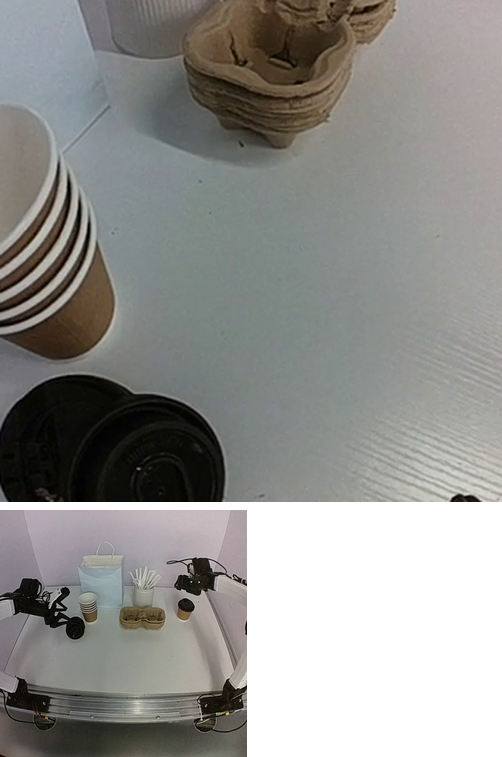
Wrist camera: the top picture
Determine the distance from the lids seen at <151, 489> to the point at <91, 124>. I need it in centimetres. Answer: 28.2
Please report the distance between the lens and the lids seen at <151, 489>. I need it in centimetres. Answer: 20.8
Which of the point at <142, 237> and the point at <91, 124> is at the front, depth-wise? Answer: point at <142, 237>
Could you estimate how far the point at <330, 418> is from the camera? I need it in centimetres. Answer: 26.9
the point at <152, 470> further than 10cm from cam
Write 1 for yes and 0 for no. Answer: 1
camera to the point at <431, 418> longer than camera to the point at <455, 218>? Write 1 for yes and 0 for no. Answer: 0
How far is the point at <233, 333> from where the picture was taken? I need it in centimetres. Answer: 29.4
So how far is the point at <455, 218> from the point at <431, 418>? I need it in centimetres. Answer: 14.4
